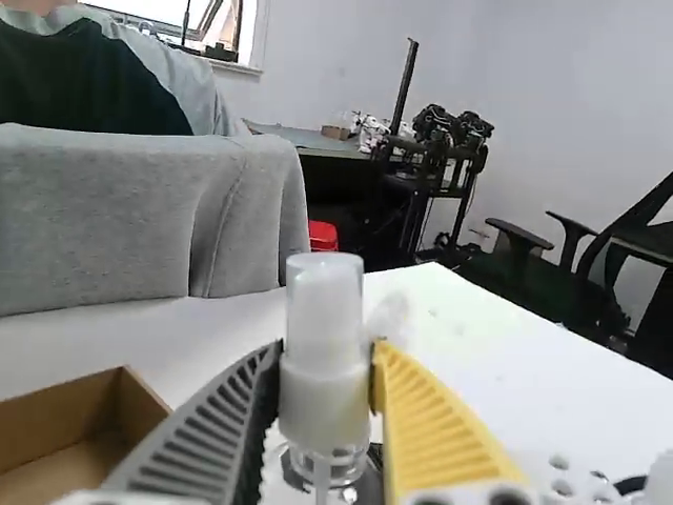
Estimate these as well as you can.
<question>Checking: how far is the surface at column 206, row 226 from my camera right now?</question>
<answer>I'd estimate 21.3 inches.</answer>
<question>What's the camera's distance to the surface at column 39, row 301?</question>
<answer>The camera is 18.3 inches from the surface at column 39, row 301.</answer>
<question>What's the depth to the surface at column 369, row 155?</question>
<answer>That's 87.1 inches.</answer>
